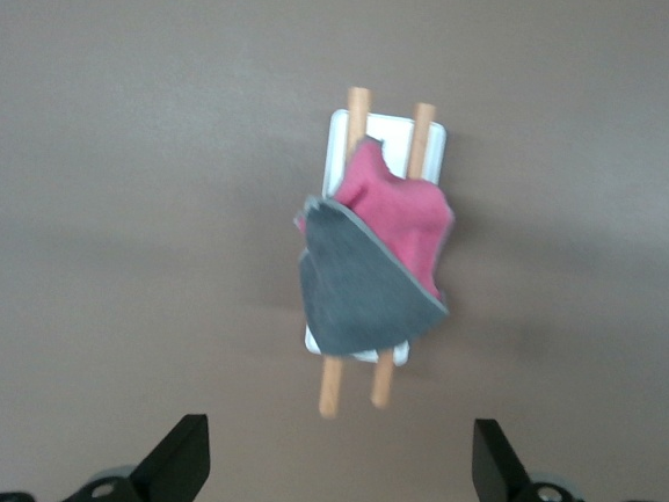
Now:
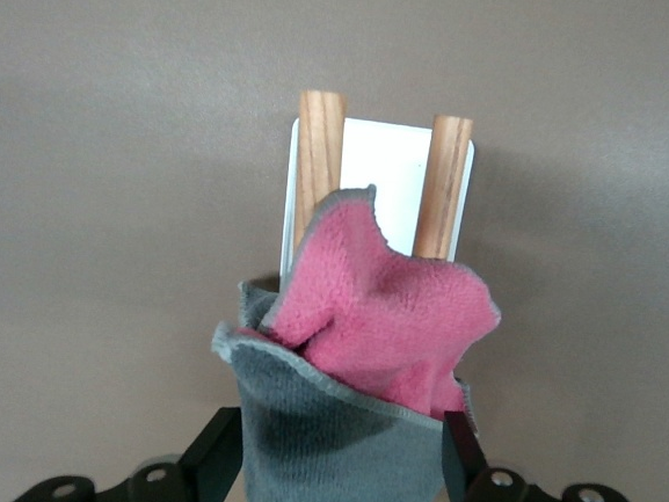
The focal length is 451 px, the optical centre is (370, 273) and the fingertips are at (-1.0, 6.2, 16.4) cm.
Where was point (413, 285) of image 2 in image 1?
[400, 182]
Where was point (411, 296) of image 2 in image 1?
[403, 187]
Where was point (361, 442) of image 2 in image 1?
[376, 266]
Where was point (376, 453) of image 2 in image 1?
[383, 278]
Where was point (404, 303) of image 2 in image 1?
[399, 188]
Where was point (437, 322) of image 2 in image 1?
[416, 203]
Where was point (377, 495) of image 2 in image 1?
[381, 306]
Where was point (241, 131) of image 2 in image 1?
[299, 121]
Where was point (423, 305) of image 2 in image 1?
[409, 192]
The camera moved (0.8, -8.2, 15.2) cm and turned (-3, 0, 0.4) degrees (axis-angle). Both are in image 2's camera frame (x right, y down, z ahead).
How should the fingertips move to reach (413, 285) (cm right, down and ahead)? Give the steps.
Match in image 1: (400, 182)
Lens distortion: small
Without the rotation = (400, 182) rotated by (3, 0, -0.4) degrees = (400, 157)
Parallax in y = 157 - 285 = -128 px
Pixels from centre = 157 - 273 = -116 px
Depth = (focal length * move down - pixels from centre * move ahead) / parallax = (451 * (-8.2) - (-116) * 15.2) / (-128) = (-3698.2 - (-1763.2)) / (-128) = -1935 / (-128) = 15.1 cm
Right of the camera = (x - centre x) * depth / focal length = (413 - 370) * 15.1 / 451 = 1.4 cm
Down from the camera = (y - centre y) * depth / focal length = (285 - 273) * 15.1 / 451 = 0.4 cm
From the fingertips = (right, down, depth) - fingertips = (1.4, 0.4, 15.1) - (-1.0, 6.2, 16.4) = (2.4, -5.8, -1.3) cm
Between the fingers? no
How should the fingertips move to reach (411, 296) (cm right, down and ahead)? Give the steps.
Match in image 1: (403, 187)
Lens distortion: small
Without the rotation = (403, 187) rotated by (3, 0, -0.4) degrees = (403, 162)
Parallax in y = 162 - 296 = -134 px
Pixels from centre = 162 - 273 = -111 px
Depth = (focal length * move down - pixels from centre * move ahead) / parallax = (451 * (-8.2) - (-111) * 15.2) / (-134) = (-3698.2 - (-1687.2)) / (-134) = -2011 / (-134) = 15.0 cm
Right of the camera = (x - centre x) * depth / focal length = (411 - 370) * 15.0 / 451 = 1.4 cm
Down from the camera = (y - centre y) * depth / focal length = (296 - 273) * 15.0 / 451 = 0.8 cm
From the fingertips = (right, down, depth) - fingertips = (1.4, 0.8, 15.0) - (-1.0, 6.2, 16.4) = (2.4, -5.4, -1.4) cm
Between the fingers? no
